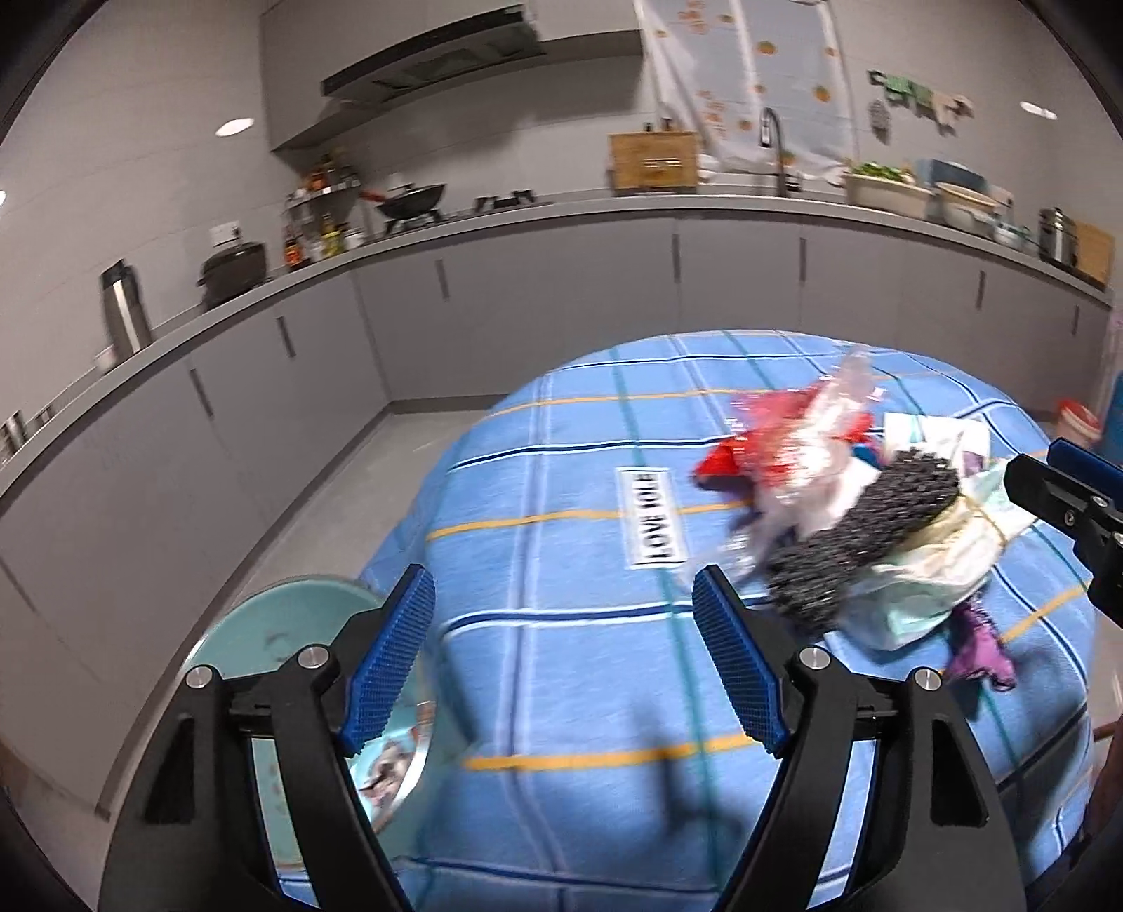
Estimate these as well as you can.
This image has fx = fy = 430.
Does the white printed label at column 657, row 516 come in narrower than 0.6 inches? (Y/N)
N
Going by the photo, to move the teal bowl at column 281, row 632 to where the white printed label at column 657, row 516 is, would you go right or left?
right
